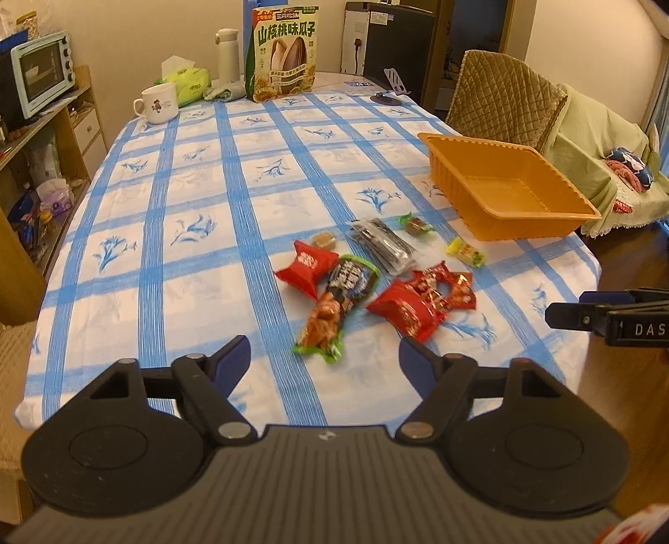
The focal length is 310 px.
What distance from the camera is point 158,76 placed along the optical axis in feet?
3.584

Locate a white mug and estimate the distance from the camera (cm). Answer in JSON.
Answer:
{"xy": [157, 102], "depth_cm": 56.2}

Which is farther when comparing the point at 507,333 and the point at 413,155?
the point at 413,155

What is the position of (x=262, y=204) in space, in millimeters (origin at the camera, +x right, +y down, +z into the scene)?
(-83, -79, 395)

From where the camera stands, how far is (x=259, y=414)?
0.217 m

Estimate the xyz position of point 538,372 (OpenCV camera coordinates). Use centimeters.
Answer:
(6.4, 3.2, 7.4)

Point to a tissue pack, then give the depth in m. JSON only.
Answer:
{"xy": [184, 79], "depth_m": 0.653}

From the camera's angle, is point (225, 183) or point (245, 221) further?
point (225, 183)

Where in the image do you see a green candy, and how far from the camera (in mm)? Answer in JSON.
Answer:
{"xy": [414, 225], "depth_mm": 366}

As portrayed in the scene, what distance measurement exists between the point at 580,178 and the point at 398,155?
1.761 m

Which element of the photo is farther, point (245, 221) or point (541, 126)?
point (541, 126)

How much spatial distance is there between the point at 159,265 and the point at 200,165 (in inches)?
8.66

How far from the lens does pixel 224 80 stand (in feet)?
2.619

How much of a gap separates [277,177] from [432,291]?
0.920 ft

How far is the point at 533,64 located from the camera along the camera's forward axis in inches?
56.86

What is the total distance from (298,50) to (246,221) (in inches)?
22.14

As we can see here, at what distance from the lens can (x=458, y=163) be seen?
47.7 cm

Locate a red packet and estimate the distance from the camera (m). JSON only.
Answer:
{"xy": [307, 267], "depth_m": 0.290}

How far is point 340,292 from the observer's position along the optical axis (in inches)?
10.97

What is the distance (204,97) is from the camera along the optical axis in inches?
28.37

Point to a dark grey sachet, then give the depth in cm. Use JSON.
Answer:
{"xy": [384, 246], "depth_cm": 32.3}

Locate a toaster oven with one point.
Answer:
(37, 70)

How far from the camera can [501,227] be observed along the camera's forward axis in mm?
350
